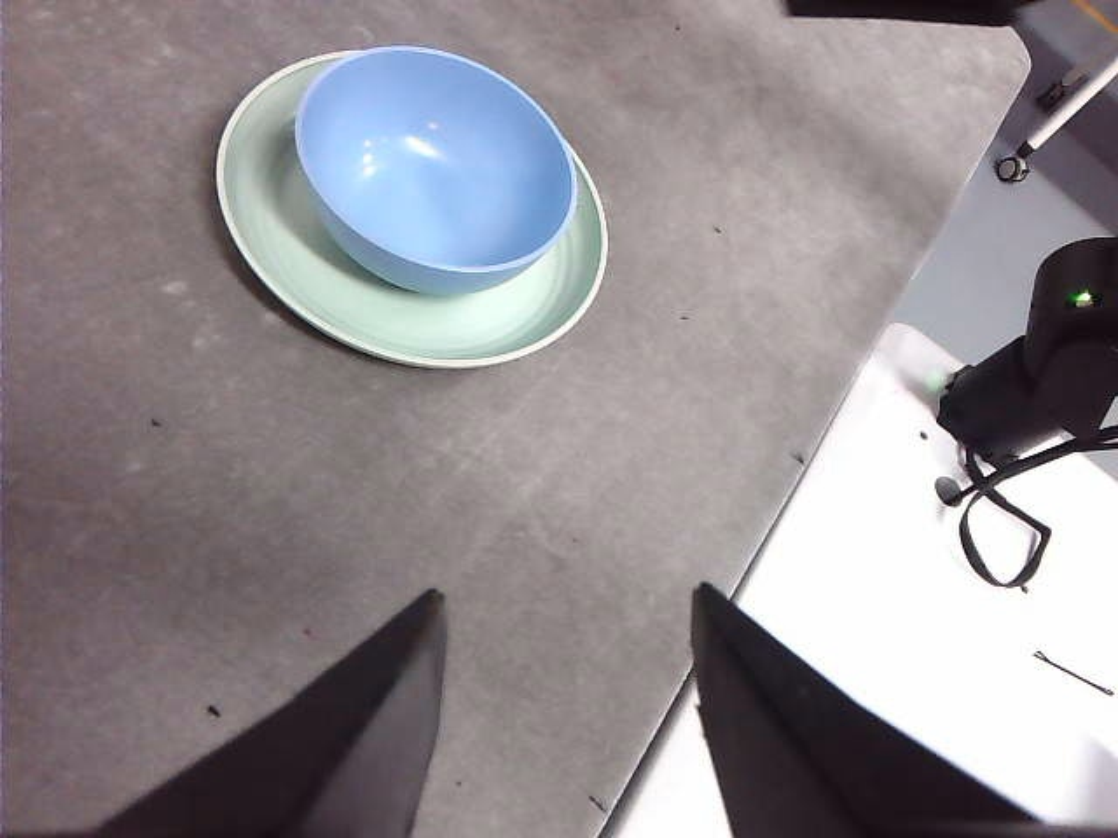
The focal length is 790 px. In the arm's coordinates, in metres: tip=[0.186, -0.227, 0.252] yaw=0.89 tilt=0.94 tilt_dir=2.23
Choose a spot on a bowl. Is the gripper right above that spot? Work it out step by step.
Bowl: at (434, 166)
Going straight down, the gripper lands at: (404, 786)
Error right in the image ≈ -0.019 m (as if seen from straight overhead; perspective puts the point's pixel right of the landing spot)
Error up in the image ≈ 0.311 m
Image right, in the arm's axes = (cos(yaw), sin(yaw)) = (cos(0.89), sin(0.89)) = (0.629, 0.777)
Image up, in the arm's axes = (-sin(yaw), cos(yaw)) = (-0.777, 0.629)
Move = error right × image right + error up × image up = -0.019 × (0.629, 0.777) + 0.311 × (-0.777, 0.629) = (-0.254, 0.181) m
Goal = tip + move = (0.186, -0.227) + (-0.254, 0.181) = (-0.068, -0.046) m
Distance to move = √((-0.254)² + 0.181²) = 0.312 m
Lined up (within 0.02 m)? 0.312 ≥ 0.02, so no
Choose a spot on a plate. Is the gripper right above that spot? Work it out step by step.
Plate: at (526, 306)
Going straight down, the gripper lands at: (404, 786)
Error right in the image ≈ 0.039 m
Error up in the image ≈ 0.233 m
Image right, in the arm's axes = (cos(yaw), sin(yaw)) = (cos(0.89), sin(0.89)) = (0.629, 0.777)
Image up, in the arm's axes = (-sin(yaw), cos(yaw)) = (-0.777, 0.629)
Move = error right × image right + error up × image up = 0.039 × (0.629, 0.777) + 0.233 × (-0.777, 0.629) = (-0.157, 0.177) m
Goal = tip + move = (0.186, -0.227) + (-0.157, 0.177) = (0.029, -0.050) m
Distance to move = √((-0.157)² + 0.177²) = 0.237 m
Lined up (within 0.02 m)? 0.237 ≥ 0.02, so no
